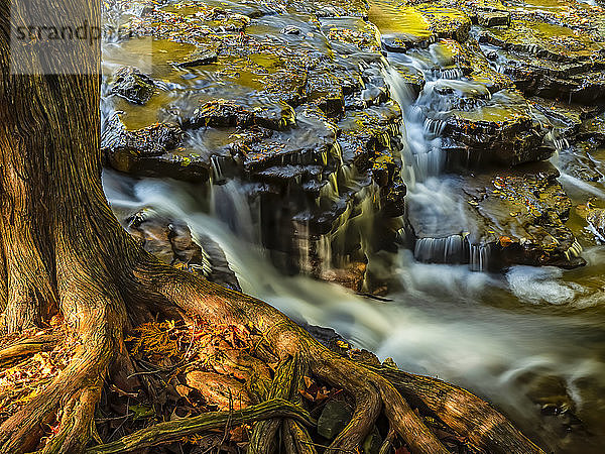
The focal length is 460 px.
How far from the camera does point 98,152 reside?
352 cm

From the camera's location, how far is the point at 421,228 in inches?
324

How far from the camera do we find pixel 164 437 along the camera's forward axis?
2596mm

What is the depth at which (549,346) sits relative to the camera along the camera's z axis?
6.38 metres

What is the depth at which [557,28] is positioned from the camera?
14633mm

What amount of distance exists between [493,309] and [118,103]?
6.60 m

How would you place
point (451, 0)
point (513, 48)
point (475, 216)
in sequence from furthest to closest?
point (451, 0) → point (513, 48) → point (475, 216)

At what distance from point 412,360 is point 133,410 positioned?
404cm

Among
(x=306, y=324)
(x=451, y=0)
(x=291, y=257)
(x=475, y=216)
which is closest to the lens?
(x=306, y=324)

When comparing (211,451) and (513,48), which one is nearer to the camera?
(211,451)

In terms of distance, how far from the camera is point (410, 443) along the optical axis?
275 cm

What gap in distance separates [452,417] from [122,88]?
6466 mm

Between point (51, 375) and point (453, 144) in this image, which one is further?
point (453, 144)

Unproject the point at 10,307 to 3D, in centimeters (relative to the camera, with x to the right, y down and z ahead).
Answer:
(-221, 61, 347)

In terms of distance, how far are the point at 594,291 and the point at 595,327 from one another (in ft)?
3.17

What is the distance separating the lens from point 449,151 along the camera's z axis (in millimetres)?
9180

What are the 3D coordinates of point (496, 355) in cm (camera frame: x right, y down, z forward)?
(263, 175, 620)

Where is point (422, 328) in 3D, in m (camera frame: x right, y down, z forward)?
(1.78, 1.50, 6.76)

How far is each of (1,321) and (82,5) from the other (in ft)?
7.84

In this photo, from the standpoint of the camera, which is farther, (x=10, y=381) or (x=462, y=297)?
(x=462, y=297)

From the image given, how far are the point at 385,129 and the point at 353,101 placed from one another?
907mm

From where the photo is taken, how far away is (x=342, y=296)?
6.84 meters

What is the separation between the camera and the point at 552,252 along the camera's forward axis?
773cm
